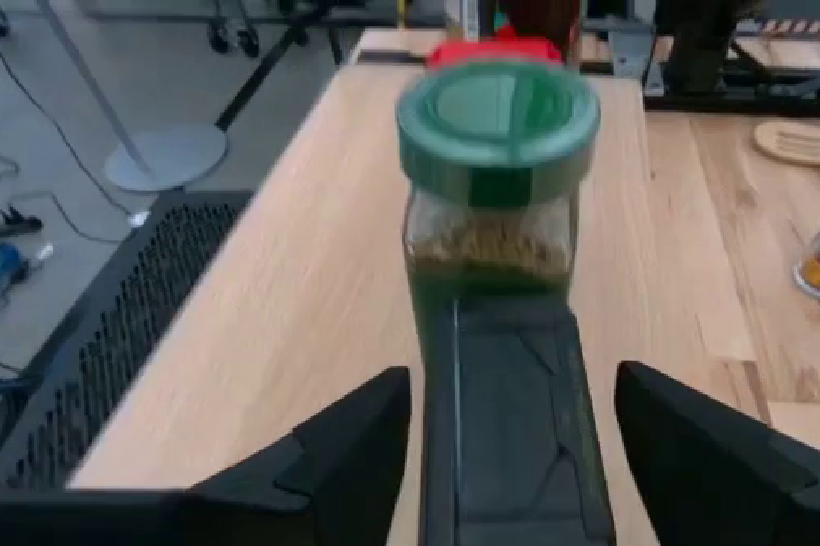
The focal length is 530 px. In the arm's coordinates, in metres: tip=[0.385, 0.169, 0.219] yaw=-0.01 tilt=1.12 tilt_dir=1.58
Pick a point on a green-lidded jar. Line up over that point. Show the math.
Green-lidded jar: pixel (496, 180)
Where the gripper would land: (521, 388)
Error right in the picture ≈ -0.004 m
Error up in the picture ≈ 0.027 m
Picture right, in the arm's axes = (cos(yaw), sin(yaw)) = (cos(-0.01), sin(-0.01)) = (1.000, -0.010)
Picture up, in the arm's axes = (-sin(yaw), cos(yaw)) = (0.010, 1.000)
Move = error right * picture right + error up * picture up = -0.004 * (1.000, -0.010) + 0.027 * (0.010, 1.000) = (-0.004, 0.027) m
Target = tip + move = (0.385, 0.169) + (-0.004, 0.027) = (0.381, 0.196) m
Length of the move = sqrt((-0.004)^2 + 0.027^2) = 0.027 m
Already lined up (within 0.02 m)? 0.027 >= 0.02, so no
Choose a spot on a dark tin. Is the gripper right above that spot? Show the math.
Dark tin: pixel (509, 438)
Where the gripper would land: (521, 388)
Error right in the picture ≈ -0.004 m
Error up in the picture ≈ -0.020 m
Picture right, in the arm's axes = (cos(yaw), sin(yaw)) = (cos(-0.01), sin(-0.01)) = (1.000, -0.010)
Picture up, in the arm's axes = (-sin(yaw), cos(yaw)) = (0.010, 1.000)
Move = error right * picture right + error up * picture up = -0.004 * (1.000, -0.010) + (-0.020) * (0.010, 1.000) = (-0.004, -0.020) m
Target = tip + move = (0.385, 0.169) + (-0.004, -0.020) = (0.381, 0.149) m
Length of the move = sqrt((-0.004)^2 + (-0.020)^2) = 0.02040 m
Lined up (within 0.02 m)? 0.02040 >= 0.02, so no
